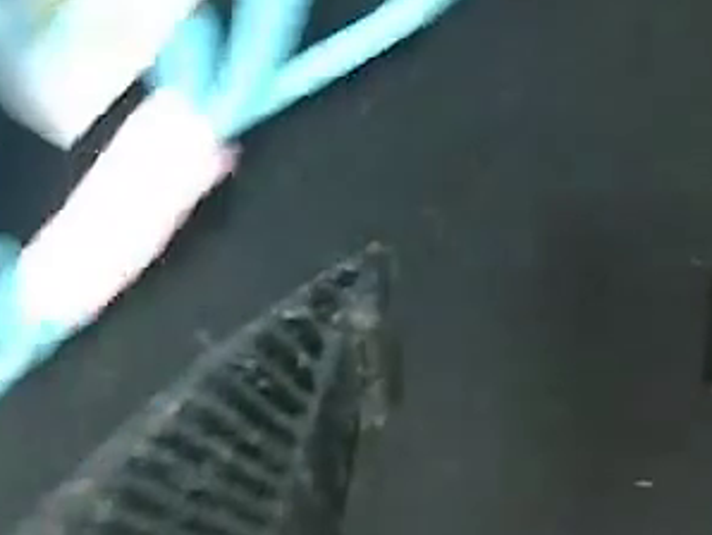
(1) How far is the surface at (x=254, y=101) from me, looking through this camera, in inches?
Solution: 7.1 inches
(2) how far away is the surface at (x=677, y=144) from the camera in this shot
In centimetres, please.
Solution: 18.6 centimetres
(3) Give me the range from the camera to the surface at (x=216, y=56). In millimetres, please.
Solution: 180 millimetres
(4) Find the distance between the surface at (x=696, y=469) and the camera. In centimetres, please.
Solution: 20.9 centimetres
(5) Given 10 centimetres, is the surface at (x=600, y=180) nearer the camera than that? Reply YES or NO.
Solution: NO
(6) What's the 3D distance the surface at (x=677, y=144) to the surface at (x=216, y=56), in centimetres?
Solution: 8.1 centimetres
